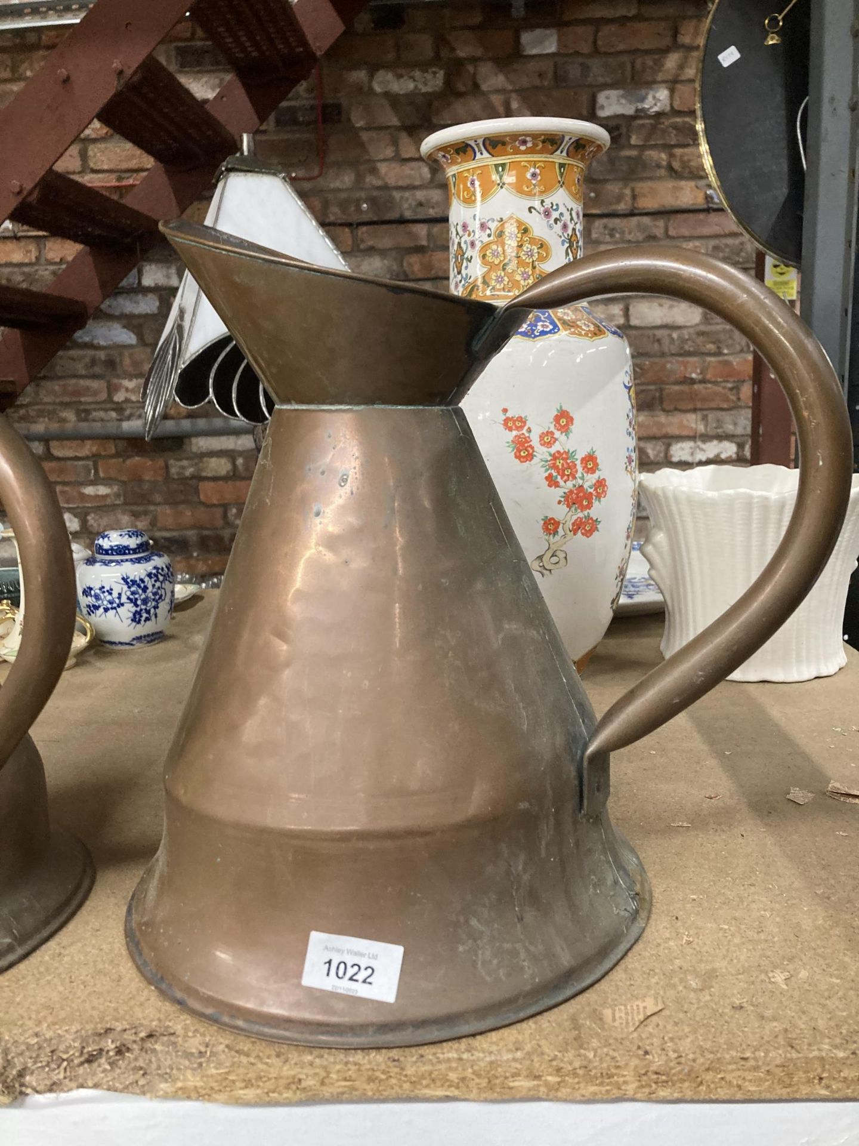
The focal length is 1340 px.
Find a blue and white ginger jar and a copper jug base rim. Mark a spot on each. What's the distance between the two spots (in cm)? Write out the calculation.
Blue and white ginger jar: at (126, 589), depth ≈ 154.4 cm
Copper jug base rim: at (400, 1031), depth ≈ 82.1 cm
Gap in the image plane ≈ 42.2 cm
Depth gap = 154.4 - 82.1 = 72.3 cm
Total distance = sqrt(gap in the image plane^2 + depth gap^2) = sqrt(42.2^2 + 72.3^2) = 83.7 cm
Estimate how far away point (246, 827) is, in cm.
83.9
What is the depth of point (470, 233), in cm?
126.8
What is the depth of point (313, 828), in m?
0.827
